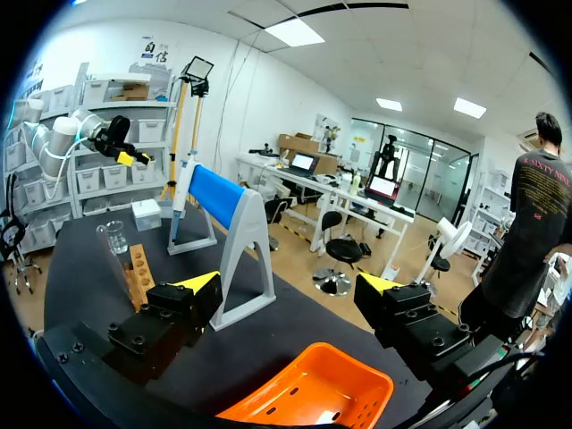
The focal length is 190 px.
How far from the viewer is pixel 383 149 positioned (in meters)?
2.62

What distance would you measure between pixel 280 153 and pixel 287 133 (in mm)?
458

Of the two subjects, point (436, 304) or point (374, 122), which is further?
point (374, 122)

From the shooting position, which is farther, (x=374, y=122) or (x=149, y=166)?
(x=374, y=122)

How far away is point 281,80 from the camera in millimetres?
2918

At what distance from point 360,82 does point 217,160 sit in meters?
3.11

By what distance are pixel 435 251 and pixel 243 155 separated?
2490 millimetres

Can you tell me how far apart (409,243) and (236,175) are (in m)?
3.15

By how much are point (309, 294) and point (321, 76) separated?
3900 millimetres

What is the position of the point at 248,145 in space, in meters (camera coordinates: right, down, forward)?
(-0.679, -1.057, 2.976)

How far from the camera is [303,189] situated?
3387 millimetres

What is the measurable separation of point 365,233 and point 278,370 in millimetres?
2800

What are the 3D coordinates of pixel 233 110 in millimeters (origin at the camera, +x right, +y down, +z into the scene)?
(-846, -1485, 2493)

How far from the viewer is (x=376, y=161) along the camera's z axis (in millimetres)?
2796

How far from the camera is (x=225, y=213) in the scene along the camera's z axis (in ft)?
0.94

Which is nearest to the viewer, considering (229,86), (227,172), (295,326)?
(295,326)

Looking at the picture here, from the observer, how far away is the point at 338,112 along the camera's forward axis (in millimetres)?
4725

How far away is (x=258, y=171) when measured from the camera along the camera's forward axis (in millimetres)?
3231

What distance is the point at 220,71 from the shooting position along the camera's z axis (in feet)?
6.63

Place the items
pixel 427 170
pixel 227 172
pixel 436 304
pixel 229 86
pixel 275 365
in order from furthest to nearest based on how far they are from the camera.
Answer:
1. pixel 427 170
2. pixel 227 172
3. pixel 229 86
4. pixel 436 304
5. pixel 275 365

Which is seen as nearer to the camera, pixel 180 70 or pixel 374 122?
pixel 180 70

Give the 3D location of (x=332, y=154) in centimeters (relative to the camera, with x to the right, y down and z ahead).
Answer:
(125.7, -158.8, 525.1)

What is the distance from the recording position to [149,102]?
1203 millimetres
